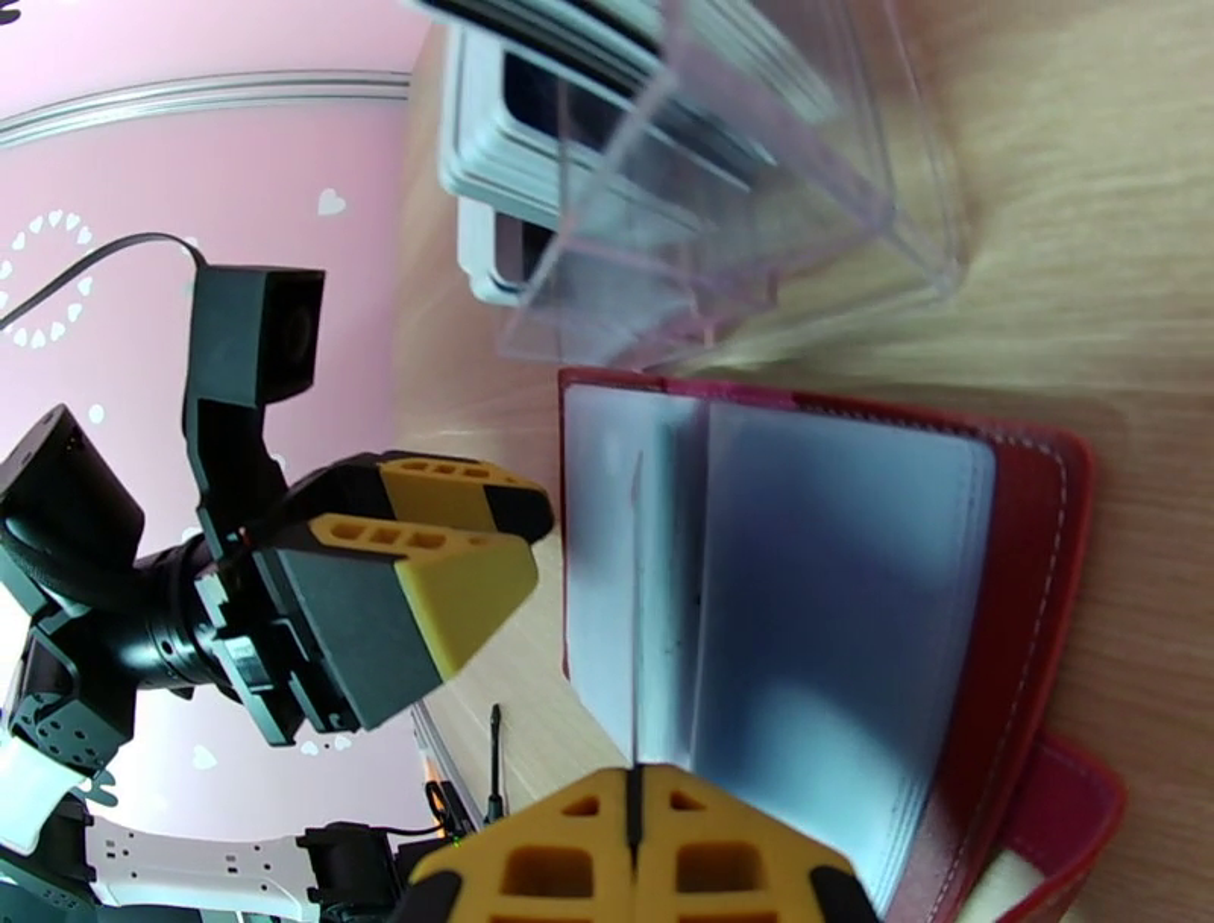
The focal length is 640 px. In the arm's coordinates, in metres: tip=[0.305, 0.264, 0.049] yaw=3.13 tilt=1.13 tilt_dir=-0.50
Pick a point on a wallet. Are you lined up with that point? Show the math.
Wallet: pixel (820, 591)
Where the gripper would land if it went straight down: (796, 745)
Gap right in the picture ≈ 0.005 m
Gap up in the picture ≈ 0.030 m
Picture right, in the arm's axes = (cos(yaw), sin(yaw)) = (cos(3.13), sin(3.13)) = (-1.000, 0.012)
Picture up, in the arm's axes = (-sin(yaw), cos(yaw)) = (-0.012, -1.000)
Move = gap right * picture right + gap up * picture up = 0.005 * (-1.000, 0.012) + 0.030 * (-0.012, -1.000) = (-0.005, -0.030) m
Target = tip + move = (0.305, 0.264) + (-0.005, -0.030) = (0.300, 0.234) m
Distance to move = sqrt((-0.005)^2 + (-0.030)^2) = 0.030 m
Lined up (within 0.02 m)? 0.030 >= 0.02, so no
